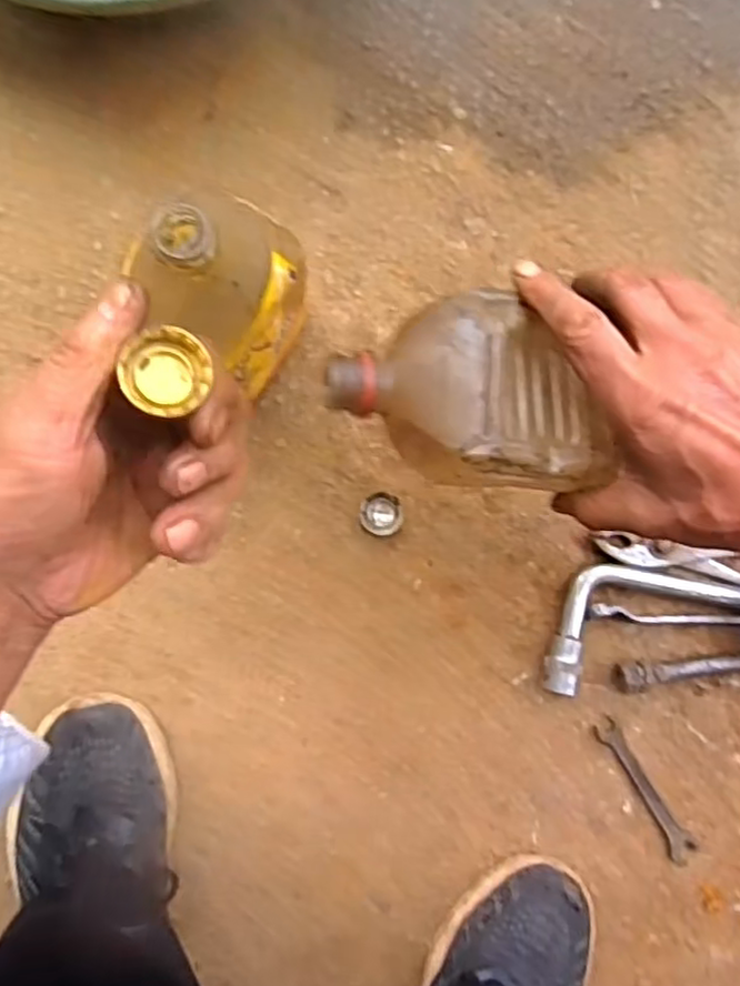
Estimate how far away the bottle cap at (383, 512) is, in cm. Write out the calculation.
Opposite edges: (380, 491), (380, 538)
True size parallel to the image plane ≈ 3.3 cm
Apparent size = 538 − 491 = 47 px
Focal length ≈ 730 px
Depth = focal length × true size / apparent size = 730 × 3.3 / 47 = 51.3 cm
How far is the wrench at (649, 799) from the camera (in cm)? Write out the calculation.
Opposite edges: (596, 725), (687, 861)
True size parallel to the image plane ≈ 11.8 cm
Apparent size = √((687 − 596)² + (861 − 725)²) = 164 px
Depth = focal length × true size / apparent size = 730 × 11.8 / 164 = 52.5 cm
